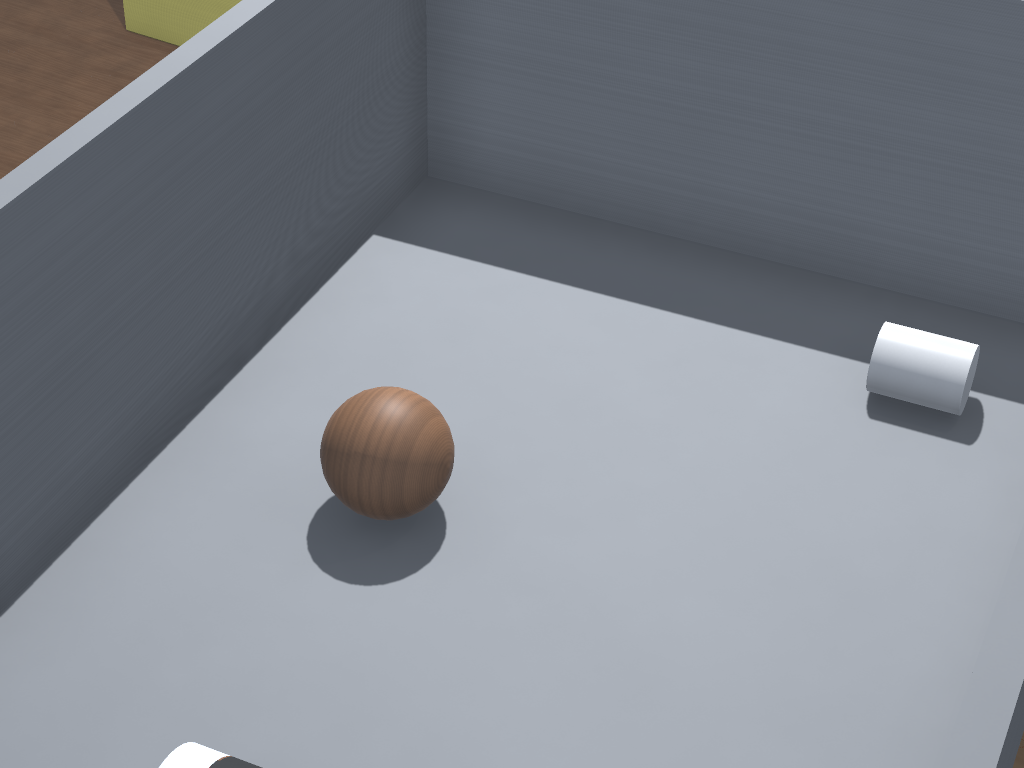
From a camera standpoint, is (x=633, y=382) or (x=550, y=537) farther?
(x=633, y=382)

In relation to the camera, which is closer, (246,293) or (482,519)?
(482,519)

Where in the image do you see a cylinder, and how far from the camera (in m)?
(922, 368), 0.834 m

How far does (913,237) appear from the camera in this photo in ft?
2.990

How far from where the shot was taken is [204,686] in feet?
2.310

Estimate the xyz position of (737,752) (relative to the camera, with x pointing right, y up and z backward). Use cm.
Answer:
(8.4, -13.7, -68.2)

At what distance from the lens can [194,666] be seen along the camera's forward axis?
712 mm

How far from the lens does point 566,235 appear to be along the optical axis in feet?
3.183

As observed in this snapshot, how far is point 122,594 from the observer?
0.744 meters

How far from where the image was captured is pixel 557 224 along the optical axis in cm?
97.9

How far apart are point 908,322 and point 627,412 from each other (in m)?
0.163

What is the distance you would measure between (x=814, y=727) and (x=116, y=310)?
0.327 meters

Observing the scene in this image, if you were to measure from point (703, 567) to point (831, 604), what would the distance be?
0.055 metres

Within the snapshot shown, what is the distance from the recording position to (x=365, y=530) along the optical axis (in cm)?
77.8

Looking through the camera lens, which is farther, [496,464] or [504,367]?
[504,367]

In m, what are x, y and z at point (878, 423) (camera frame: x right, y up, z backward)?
(0.169, -0.018, -0.844)

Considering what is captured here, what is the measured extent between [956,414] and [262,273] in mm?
331

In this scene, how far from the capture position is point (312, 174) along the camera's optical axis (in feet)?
2.909
